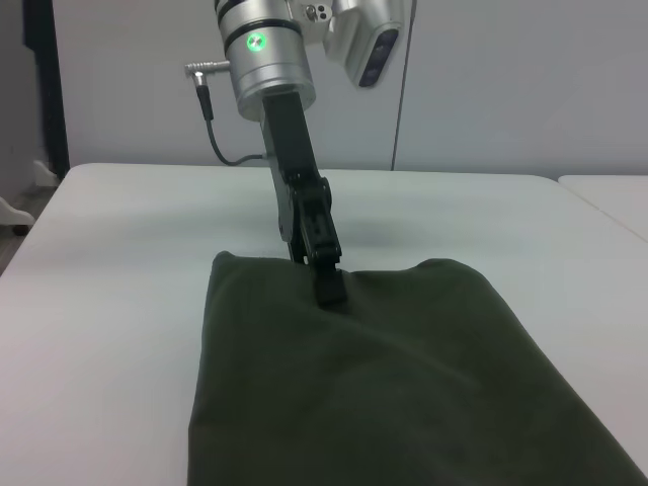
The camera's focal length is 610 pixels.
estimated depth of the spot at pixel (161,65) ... 69.8 centimeters
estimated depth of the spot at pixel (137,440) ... 32.2 centimeters
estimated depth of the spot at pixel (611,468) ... 30.8 centimeters
